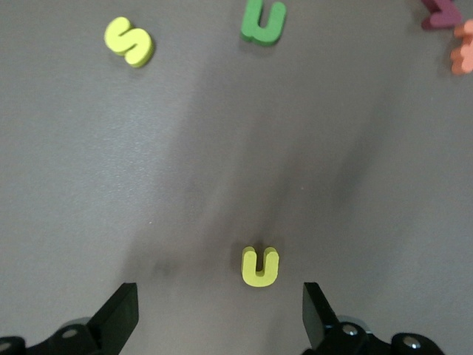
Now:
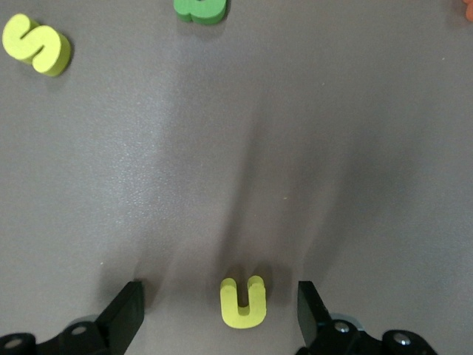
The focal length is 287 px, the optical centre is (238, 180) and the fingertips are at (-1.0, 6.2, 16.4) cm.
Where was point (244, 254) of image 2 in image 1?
[265, 229]
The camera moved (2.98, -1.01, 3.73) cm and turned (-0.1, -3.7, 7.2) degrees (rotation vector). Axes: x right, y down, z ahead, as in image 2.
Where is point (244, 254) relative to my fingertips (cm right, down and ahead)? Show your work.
In image 1: (265, 229)
Lens distortion: small
Corrected for the turn = (265, 229) rotated by (0.1, 3.7, -7.2) degrees = (290, 224)
Shift in x = 290 - 244 = 46 px
Pixels from centre = 290 - 238 = 52 px
Depth = (focal length * move right - pixels from centre * move ahead) / shift = (287 * 2.98 - 52 * 3.73) / 46 = (855.26 - 193.96) / 46 = 661.3 / 46 = 14.4 cm
Right of the camera = (x - centre x) * depth / focal length = (244 - 238) * 14.4 / 287 = 0.3 cm
Down from the camera = (y - centre y) * depth / focal length = (254 - 180) * 14.4 / 287 = 3.7 cm
From the fingertips = (right, down, depth) - fingertips = (0.3, 3.7, 14.4) - (-1.0, 6.2, 16.4) = (1.3, -2.5, -2.0) cm
Between the fingers? no
